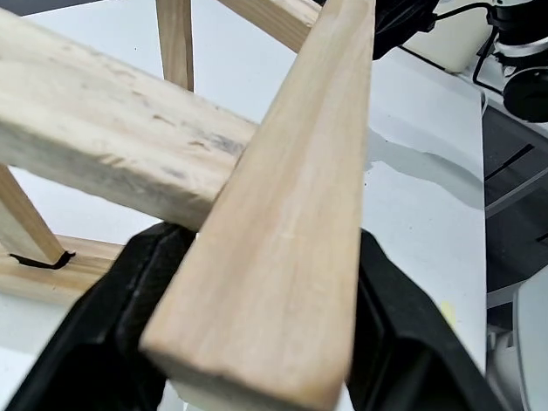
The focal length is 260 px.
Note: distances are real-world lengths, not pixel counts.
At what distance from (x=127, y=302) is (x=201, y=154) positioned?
0.134 ft

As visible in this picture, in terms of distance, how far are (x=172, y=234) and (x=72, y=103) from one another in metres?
0.042

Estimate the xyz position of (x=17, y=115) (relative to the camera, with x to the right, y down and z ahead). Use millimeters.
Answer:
(-60, -21, 61)

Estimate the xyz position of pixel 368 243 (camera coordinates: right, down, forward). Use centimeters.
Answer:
(2.9, 1.2, 8.0)

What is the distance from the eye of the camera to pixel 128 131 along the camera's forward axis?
6.9cm

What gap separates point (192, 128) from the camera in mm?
79

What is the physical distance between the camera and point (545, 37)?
269 mm

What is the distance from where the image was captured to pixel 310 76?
103mm

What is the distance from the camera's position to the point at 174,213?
74 millimetres

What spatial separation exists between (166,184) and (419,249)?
323mm

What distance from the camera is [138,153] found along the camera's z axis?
6.6cm

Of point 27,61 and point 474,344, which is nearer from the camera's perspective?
point 27,61

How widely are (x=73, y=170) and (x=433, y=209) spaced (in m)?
0.399

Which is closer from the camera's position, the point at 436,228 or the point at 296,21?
the point at 296,21

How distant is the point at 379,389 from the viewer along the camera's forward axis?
0.059 metres

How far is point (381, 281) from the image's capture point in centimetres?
6.6

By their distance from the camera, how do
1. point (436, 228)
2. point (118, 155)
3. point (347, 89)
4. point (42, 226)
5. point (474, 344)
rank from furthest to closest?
point (436, 228) → point (474, 344) → point (42, 226) → point (347, 89) → point (118, 155)

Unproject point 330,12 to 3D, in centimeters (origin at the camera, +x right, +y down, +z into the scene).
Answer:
(2.8, -9.5, 13.5)

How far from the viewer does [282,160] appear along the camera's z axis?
0.252ft

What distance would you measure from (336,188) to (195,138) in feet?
0.140

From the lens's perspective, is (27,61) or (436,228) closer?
(27,61)

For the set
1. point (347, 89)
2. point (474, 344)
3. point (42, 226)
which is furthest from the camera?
point (474, 344)
